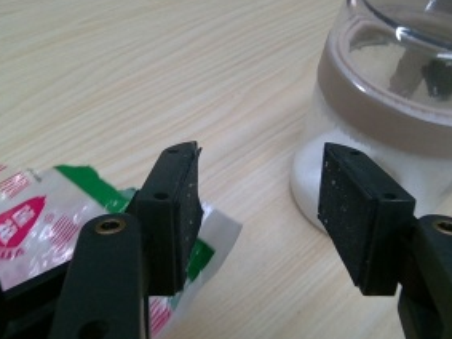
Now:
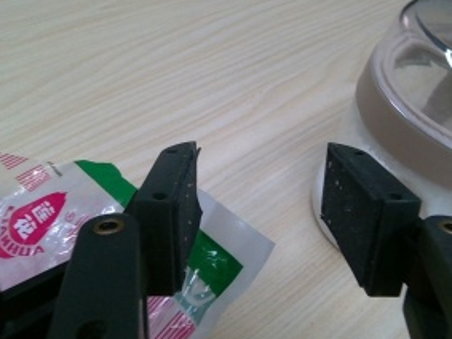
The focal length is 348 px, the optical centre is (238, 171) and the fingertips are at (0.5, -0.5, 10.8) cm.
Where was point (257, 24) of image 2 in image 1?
[234, 29]
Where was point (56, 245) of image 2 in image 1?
[37, 247]
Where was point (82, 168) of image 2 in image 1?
[61, 172]
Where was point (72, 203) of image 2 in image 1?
[51, 206]
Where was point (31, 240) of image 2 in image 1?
[12, 244]
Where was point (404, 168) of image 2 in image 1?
[367, 139]
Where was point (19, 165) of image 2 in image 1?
out of view
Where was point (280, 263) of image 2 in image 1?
[265, 255]
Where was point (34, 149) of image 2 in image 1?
[18, 161]
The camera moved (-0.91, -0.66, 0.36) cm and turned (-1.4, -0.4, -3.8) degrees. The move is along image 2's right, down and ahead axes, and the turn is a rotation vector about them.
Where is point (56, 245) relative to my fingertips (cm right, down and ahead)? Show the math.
In image 1: (37, 247)
Lens distortion: small
With the camera's turn undone = (37, 247) rotated by (1.4, 0.4, 3.8) degrees = (37, 225)
Parallax in y = 225 - 245 = -20 px
Pixels from centre = 225 - 171 = 54 px
Depth = (focal length * move down - pixels from centre * move ahead) / parallax = (348 * (-0.66) - 54 * 0.36) / (-20) = (-229.68 - 19.44) / (-20) = -249.12 / (-20) = 12.5 cm
Right of the camera = (x - centre x) * depth / focal length = (56 - 238) * 12.5 / 348 = -6.5 cm
Down from the camera = (y - centre y) * depth / focal length = (245 - 171) * 12.5 / 348 = 2.7 cm
Offset = (right, down, depth) - fingertips = (-6.5, 2.7, 12.5) - (0.5, -0.5, 10.8) = (-7.0, 3.2, 1.7) cm
Would closing now pinch that exact spot? no
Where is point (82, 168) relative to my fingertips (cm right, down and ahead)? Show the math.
In image 1: (61, 172)
Lens distortion: small
With the camera's turn undone = (61, 172) rotated by (1.4, 0.4, 3.8) degrees = (65, 152)
Parallax in x = 65 - 82 = -17 px
Pixels from centre = 65 - 238 = -173 px
Depth = (focal length * move right - pixels from centre * move ahead) / parallax = (348 * (-0.91) - (-173) * 0.36) / (-17) = (-316.68 - (-62.28)) / (-17) = -254.4 / (-17) = 15.0 cm
Right of the camera = (x - centre x) * depth / focal length = (82 - 238) * 15.0 / 348 = -6.7 cm
Down from the camera = (y - centre y) * depth / focal length = (168 - 171) * 15.0 / 348 = -0.1 cm
Offset = (right, down, depth) - fingertips = (-6.7, -0.1, 15.0) - (0.5, -0.5, 10.8) = (-7.2, 0.4, 4.2) cm
Would closing now pinch that exact spot? no
